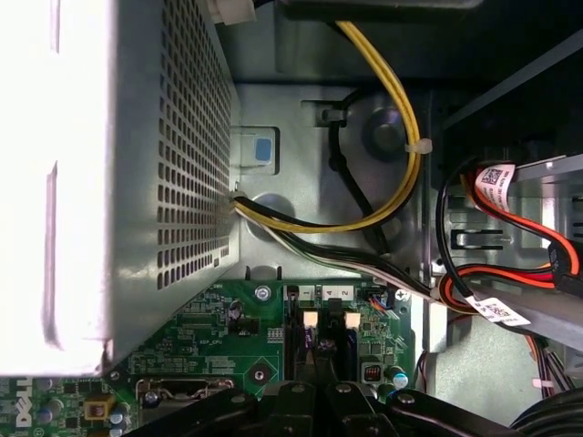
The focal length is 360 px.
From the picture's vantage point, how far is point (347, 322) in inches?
6.78

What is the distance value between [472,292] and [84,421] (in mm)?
197

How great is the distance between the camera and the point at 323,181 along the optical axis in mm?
201

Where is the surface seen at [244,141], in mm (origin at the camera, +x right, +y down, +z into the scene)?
(-25, -45, 200)

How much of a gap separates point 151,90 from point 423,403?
3.96 inches

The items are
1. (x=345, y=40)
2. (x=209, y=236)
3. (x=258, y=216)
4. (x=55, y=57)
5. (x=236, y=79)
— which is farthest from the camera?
(x=236, y=79)

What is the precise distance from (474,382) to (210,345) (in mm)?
152

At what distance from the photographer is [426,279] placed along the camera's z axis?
0.20 m

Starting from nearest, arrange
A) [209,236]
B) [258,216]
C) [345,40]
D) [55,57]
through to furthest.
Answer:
1. [55,57]
2. [209,236]
3. [345,40]
4. [258,216]

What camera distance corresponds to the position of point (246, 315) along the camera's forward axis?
189 millimetres

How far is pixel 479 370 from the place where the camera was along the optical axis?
0.681ft

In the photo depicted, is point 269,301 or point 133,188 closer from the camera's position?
point 133,188

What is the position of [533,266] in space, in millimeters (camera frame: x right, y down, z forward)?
(136, 24, 199)

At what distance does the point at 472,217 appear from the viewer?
7.77 inches

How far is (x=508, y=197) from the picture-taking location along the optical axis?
198mm

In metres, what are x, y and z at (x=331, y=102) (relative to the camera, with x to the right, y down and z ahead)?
(0.023, -0.068, 0.202)

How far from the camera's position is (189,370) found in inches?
7.39

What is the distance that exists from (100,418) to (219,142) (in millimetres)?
155

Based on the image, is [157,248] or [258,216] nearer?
[157,248]

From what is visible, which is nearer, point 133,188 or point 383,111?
point 133,188

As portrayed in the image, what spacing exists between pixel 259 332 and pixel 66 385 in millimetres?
103

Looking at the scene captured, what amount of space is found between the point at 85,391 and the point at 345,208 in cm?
16.8

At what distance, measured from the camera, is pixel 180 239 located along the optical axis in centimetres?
8.3
